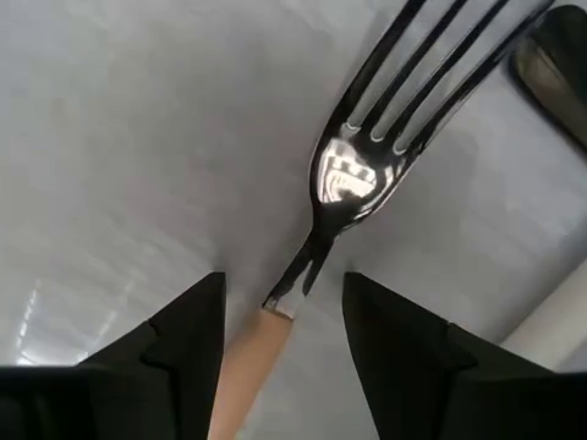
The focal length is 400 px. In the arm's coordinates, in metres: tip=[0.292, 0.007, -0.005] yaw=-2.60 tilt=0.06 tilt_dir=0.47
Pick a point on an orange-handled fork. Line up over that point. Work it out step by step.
Orange-handled fork: at (335, 201)
Spot straight below the gripper: (287, 288)
Error right in the picture ≈ 0.010 m
Error up in the picture ≈ 0.025 m
Picture right, in the arm's axes = (cos(yaw), sin(yaw)) = (cos(-2.60), sin(-2.60)) = (-0.857, -0.516)
Picture up, in the arm's axes = (-sin(yaw), cos(yaw)) = (0.516, -0.857)
Move = error right × picture right + error up × picture up = 0.010 × (-0.857, -0.516) + 0.025 × (0.516, -0.857) = (0.004, -0.027) m
Target = tip + move = (0.292, 0.007) + (0.004, -0.027) = (0.296, -0.020) m
Length of the move = √(0.004² + (-0.027)²) = 0.027 m
Already lined up (within 0.02 m)? 0.027 ≥ 0.02, so no
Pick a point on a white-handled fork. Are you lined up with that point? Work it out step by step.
White-handled fork: at (575, 304)
Spot straight below the gripper: (287, 288)
Error right in the picture ≈ 0.080 m
Error up in the picture ≈ -0.004 m
Picture right, in the arm's axes = (cos(yaw), sin(yaw)) = (cos(-2.60), sin(-2.60)) = (-0.857, -0.516)
Picture up, in the arm's axes = (-sin(yaw), cos(yaw)) = (0.516, -0.857)
Move = error right × picture right + error up × picture up = 0.080 × (-0.857, -0.516) + (-0.004) × (0.516, -0.857) = (-0.071, -0.038) m
Target = tip + move = (0.292, 0.007) + (-0.071, -0.038) = (0.221, -0.031) m
Length of the move = √((-0.071)² + (-0.038)²) = 0.081 m
Lined up (within 0.02 m)? 0.081 ≥ 0.02, so no
